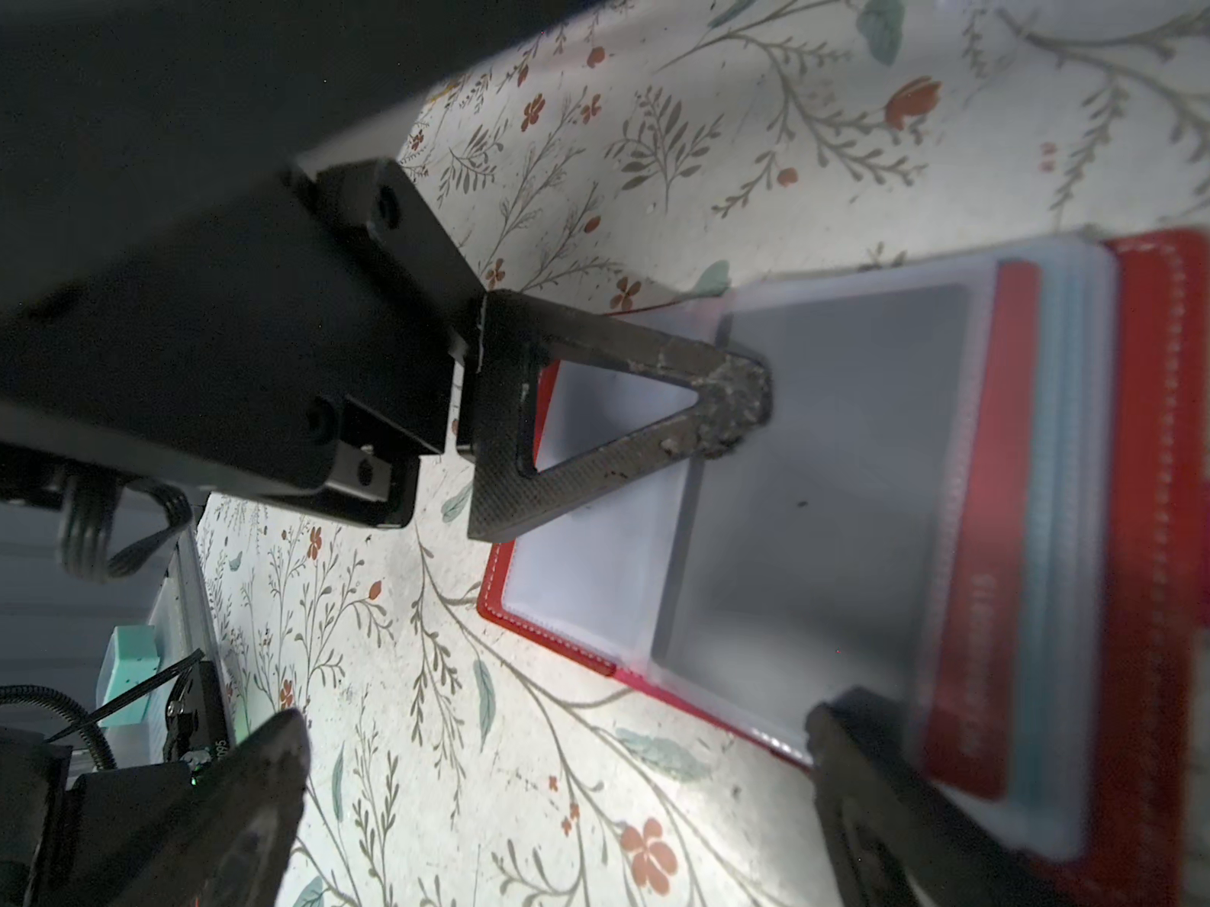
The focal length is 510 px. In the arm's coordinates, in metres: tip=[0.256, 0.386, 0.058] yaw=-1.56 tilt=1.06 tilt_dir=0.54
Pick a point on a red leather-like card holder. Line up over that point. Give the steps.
Red leather-like card holder: pixel (1158, 474)
Where the gripper would land: (694, 727)
Offset right in the picture ~ 0.089 m
Offset up in the picture ~ 0.040 m
Picture right, in the arm's axes = (cos(yaw), sin(yaw)) = (cos(-1.56), sin(-1.56)) = (0.011, -1.000)
Picture up, in the arm's axes = (-sin(yaw), cos(yaw)) = (1.000, 0.011)
Move = offset right * picture right + offset up * picture up = 0.089 * (0.011, -1.000) + 0.040 * (1.000, 0.011) = (0.041, -0.089) m
New position = tip + move = (0.256, 0.386) + (0.041, -0.089) = (0.297, 0.297) m
Length of the move = sqrt(0.041**2 + (-0.089)**2) = 0.098 m
Lined up before moving (within 0.02 m)? 0.098 >= 0.02, so no
